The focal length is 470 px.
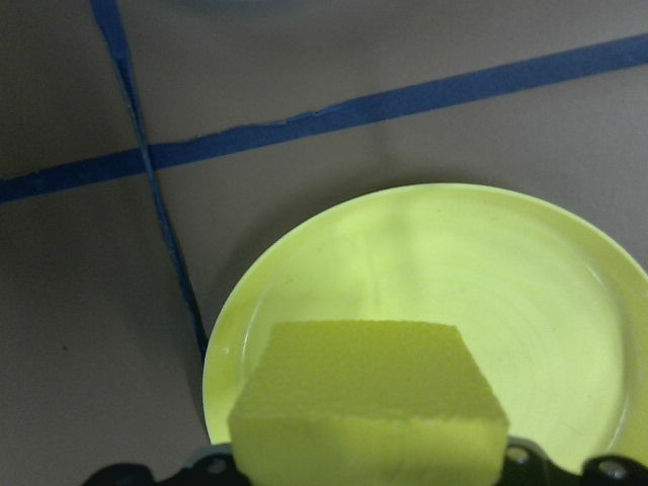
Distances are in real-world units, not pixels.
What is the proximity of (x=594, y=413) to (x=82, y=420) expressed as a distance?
0.820ft

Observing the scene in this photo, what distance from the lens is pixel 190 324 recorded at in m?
0.220

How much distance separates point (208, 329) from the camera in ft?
0.726

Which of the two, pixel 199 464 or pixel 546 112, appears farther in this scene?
pixel 546 112

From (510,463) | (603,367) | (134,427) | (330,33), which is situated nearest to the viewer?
(510,463)

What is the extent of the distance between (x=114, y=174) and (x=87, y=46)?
0.172 ft

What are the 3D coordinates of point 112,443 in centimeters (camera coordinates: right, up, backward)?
(-11.2, -10.5, -24.3)

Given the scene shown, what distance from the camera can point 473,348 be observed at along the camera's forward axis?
0.209 metres

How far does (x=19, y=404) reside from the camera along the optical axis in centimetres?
24.1

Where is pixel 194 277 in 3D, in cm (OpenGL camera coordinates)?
(-6.1, -1.6, -21.4)

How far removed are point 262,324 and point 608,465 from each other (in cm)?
14.3

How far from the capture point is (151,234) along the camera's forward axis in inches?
8.21

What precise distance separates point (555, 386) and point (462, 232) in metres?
0.085

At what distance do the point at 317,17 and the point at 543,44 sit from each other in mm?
86

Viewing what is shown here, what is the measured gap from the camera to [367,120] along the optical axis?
0.189 metres

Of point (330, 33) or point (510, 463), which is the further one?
point (330, 33)

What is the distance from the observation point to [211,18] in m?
0.182

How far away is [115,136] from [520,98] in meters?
0.166

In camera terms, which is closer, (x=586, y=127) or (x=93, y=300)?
(x=586, y=127)

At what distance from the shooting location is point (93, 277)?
0.217m

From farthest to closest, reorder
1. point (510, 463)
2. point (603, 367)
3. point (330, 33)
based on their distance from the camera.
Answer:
1. point (603, 367)
2. point (330, 33)
3. point (510, 463)

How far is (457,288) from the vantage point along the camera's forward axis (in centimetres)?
20.2

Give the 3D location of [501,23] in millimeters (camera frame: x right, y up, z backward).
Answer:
(65, 82, -176)
